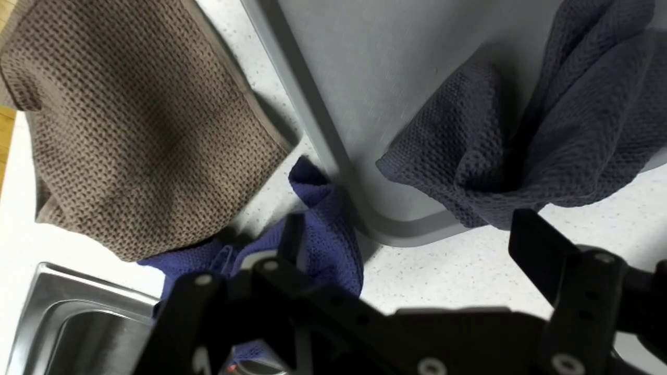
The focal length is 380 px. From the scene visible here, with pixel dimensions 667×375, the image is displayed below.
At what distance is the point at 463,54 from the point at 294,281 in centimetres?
24.1

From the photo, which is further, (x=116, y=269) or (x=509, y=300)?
(x=509, y=300)

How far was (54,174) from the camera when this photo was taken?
0.258 m

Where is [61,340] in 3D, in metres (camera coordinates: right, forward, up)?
(-0.322, 0.444, -0.184)

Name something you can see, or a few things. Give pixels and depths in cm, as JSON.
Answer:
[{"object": "indigo towel", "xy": [332, 241], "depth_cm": 28.7}, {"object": "charcoal waffle-weave towel", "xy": [568, 146], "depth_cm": 21.4}, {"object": "gray tray", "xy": [396, 104], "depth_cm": 30.0}]

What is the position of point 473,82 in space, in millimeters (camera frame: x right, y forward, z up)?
(95, 263, 70)

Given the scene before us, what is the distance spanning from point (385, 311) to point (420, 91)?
9.75 inches

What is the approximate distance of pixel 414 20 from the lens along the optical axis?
270 mm

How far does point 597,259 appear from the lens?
0.106 metres

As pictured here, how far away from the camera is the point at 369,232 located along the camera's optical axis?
0.345 meters

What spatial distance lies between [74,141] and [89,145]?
0.039 ft

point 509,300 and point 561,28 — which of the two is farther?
point 509,300

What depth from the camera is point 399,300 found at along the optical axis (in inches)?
16.23

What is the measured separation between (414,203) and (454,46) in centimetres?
13.8

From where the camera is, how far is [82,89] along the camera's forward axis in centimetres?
24.0

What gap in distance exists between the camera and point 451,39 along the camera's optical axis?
277mm

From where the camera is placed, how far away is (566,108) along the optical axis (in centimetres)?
23.5

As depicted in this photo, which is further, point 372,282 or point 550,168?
point 372,282
